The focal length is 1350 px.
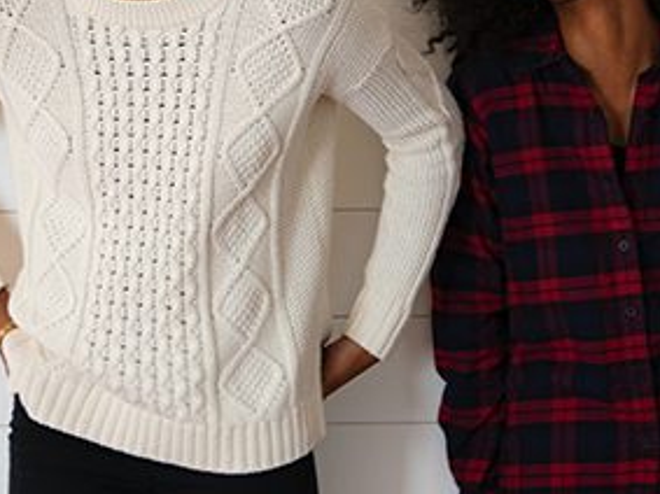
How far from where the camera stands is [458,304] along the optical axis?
1398mm

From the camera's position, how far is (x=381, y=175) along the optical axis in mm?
1499

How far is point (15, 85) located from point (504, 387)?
58cm

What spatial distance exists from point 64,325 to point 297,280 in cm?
23

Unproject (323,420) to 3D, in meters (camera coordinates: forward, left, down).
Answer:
(1.38, 0.01, 0.17)

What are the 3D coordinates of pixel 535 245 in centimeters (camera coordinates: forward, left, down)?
(134, -20, 0)

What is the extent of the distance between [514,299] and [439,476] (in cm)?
29

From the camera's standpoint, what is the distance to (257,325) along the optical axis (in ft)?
4.23

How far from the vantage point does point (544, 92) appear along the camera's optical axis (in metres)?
1.33

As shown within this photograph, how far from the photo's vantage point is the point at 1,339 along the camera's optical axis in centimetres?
140

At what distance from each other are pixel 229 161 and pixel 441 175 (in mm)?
227

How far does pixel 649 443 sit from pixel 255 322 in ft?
1.29

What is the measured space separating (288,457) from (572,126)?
0.42m

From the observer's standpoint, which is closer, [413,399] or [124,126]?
[124,126]

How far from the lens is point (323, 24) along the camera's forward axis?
1238 mm

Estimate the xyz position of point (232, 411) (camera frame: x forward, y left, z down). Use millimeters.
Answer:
(1283, 91, 153)

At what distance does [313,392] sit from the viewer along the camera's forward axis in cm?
135

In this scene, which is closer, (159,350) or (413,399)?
(159,350)

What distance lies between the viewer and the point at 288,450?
4.28 ft

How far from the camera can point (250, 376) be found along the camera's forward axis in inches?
51.0
